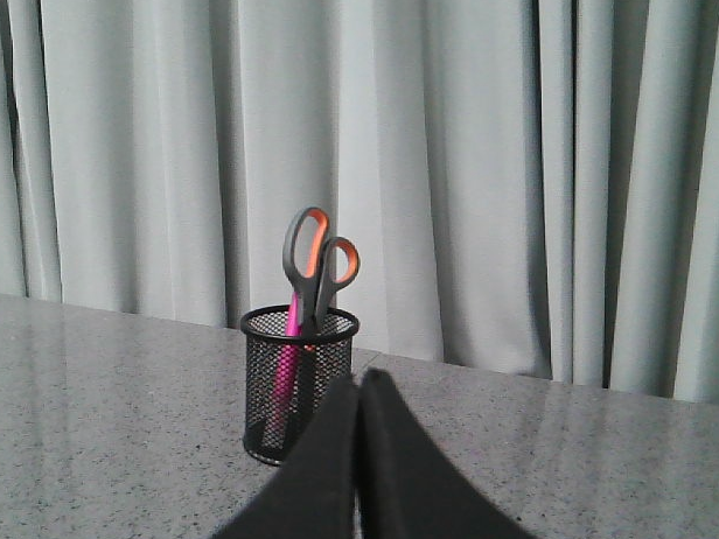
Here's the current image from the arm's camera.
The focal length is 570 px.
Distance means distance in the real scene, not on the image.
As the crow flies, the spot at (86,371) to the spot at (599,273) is 20.4in.
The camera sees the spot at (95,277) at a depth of 31.7in.
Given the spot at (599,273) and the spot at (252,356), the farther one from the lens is the spot at (599,273).
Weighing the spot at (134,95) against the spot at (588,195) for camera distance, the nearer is the spot at (588,195).
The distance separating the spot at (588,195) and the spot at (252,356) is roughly 14.5in.
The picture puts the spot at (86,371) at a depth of 22.2in.
